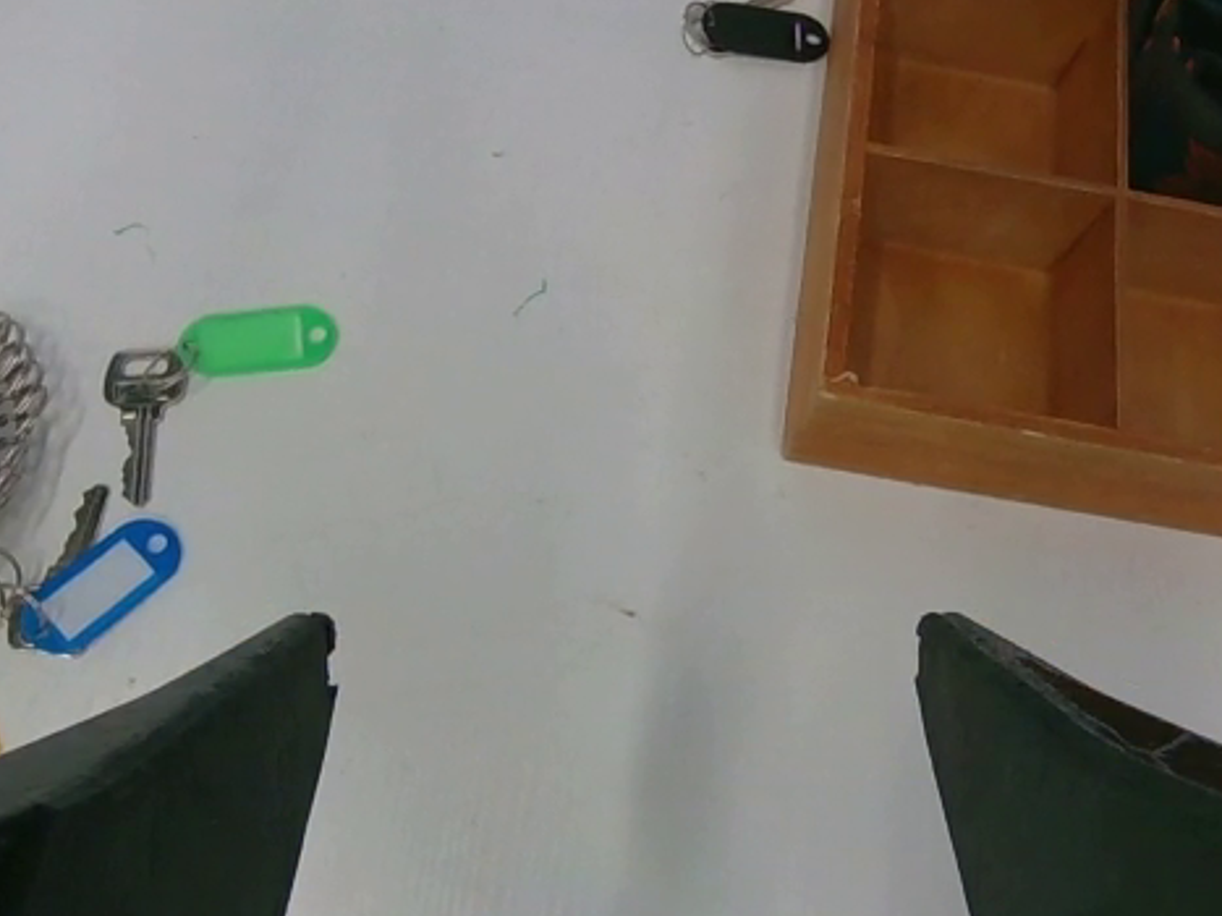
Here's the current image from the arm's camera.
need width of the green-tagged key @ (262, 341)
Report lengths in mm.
It measures about 21mm.
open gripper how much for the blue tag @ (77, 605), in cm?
I'd say 2.2cm.
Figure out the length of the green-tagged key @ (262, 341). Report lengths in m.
Probably 0.047m.
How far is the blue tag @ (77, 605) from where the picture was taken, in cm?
Approximately 29.4cm.
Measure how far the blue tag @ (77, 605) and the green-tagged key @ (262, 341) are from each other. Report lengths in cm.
It comes to 9.7cm.
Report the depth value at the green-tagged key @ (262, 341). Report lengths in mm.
Close to 322mm.
